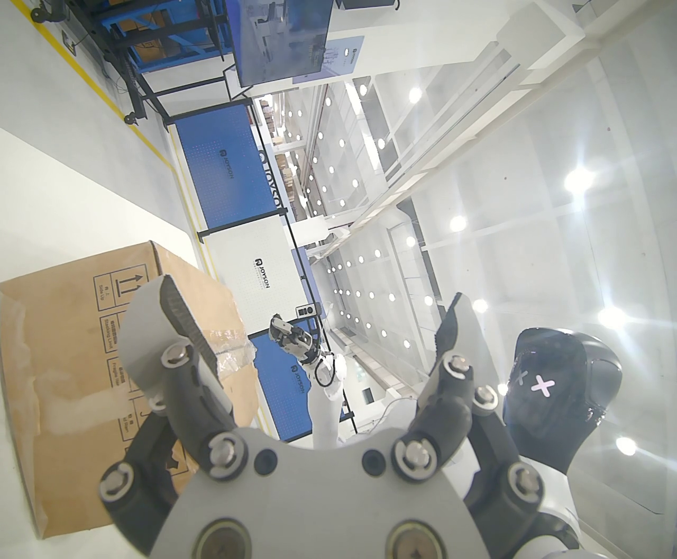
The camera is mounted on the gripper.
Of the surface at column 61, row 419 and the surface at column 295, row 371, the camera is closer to the surface at column 61, row 419.
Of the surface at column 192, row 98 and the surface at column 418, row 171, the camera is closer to the surface at column 192, row 98.
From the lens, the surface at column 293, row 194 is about 7.08 m away.
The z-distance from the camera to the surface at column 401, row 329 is 6.69 m.
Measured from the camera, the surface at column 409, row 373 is 6.69 m away.
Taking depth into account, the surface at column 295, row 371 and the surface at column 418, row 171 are 3.98 m apart.
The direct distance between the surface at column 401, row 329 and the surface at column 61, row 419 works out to 6.97 m.
